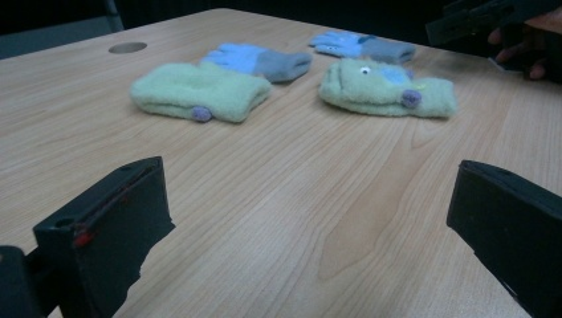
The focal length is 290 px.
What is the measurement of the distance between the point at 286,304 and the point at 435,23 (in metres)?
0.31

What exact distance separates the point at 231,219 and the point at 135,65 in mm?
276

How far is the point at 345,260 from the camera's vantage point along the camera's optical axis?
5.58 inches

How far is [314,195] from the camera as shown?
176 mm

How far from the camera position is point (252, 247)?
0.15 meters

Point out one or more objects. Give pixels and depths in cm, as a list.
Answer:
- blue-and-grey glove (257, 60): 31.9 cm
- plain green glove (200, 90): 24.9 cm

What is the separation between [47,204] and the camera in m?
0.17

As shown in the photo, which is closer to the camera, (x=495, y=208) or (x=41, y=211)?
(x=495, y=208)

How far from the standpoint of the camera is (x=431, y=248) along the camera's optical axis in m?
0.15

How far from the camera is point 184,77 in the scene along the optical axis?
10.29 inches

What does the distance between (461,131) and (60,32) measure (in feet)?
5.86

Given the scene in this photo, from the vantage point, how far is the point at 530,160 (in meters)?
0.20

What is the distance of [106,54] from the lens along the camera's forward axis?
14.79 inches

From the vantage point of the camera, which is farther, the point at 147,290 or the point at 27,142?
the point at 27,142

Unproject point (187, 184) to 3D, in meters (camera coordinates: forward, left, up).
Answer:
(0.183, 0.060, -0.016)

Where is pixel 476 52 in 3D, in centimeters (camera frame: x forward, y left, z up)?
(39.5, -27.1, 14.8)

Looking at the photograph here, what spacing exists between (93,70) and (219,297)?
326 millimetres

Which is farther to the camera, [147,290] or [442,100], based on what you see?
[442,100]
